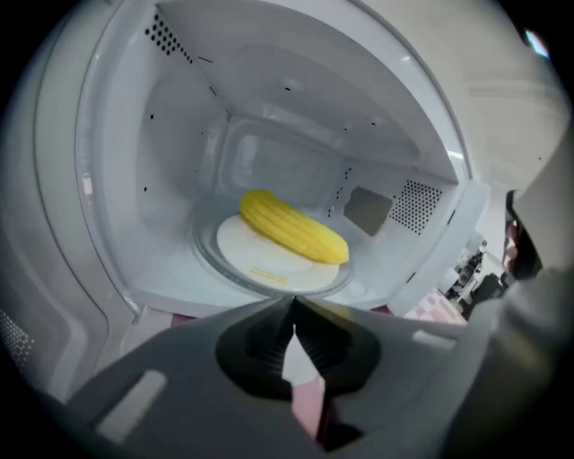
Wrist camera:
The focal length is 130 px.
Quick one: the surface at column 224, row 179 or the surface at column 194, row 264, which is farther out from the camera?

The surface at column 224, row 179.

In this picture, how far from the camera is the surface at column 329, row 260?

149 millimetres.

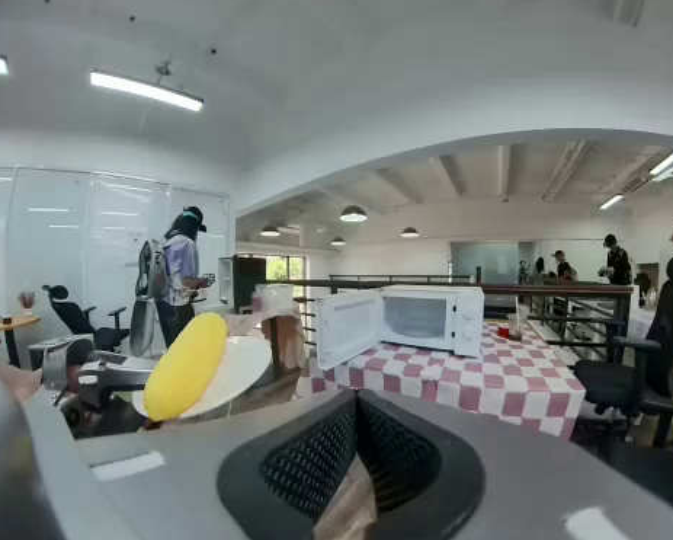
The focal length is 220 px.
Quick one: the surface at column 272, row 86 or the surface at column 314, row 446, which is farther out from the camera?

The surface at column 272, row 86.

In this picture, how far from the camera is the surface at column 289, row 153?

2722 millimetres.

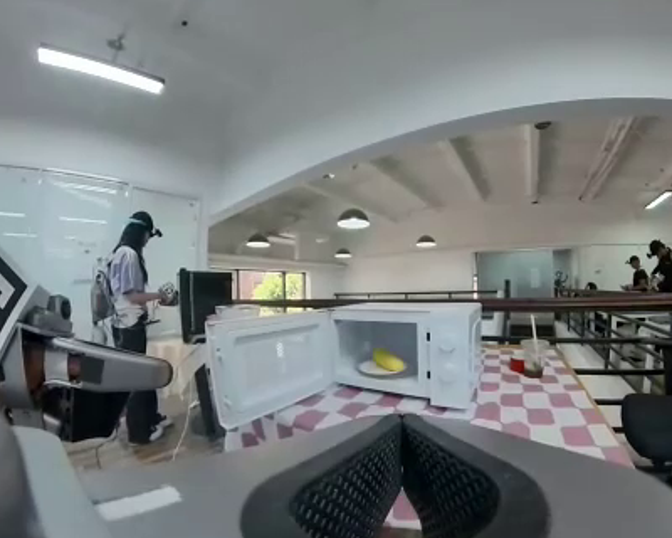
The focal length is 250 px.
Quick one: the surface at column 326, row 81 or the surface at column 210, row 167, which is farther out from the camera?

The surface at column 210, row 167.

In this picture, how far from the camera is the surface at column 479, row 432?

75 millimetres.

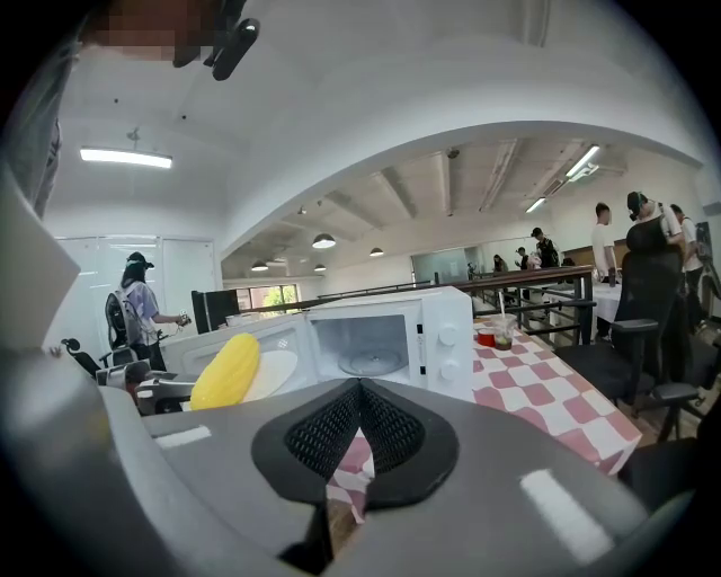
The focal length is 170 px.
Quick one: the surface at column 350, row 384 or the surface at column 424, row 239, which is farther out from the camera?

The surface at column 424, row 239.

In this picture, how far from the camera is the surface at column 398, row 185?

3864 millimetres.

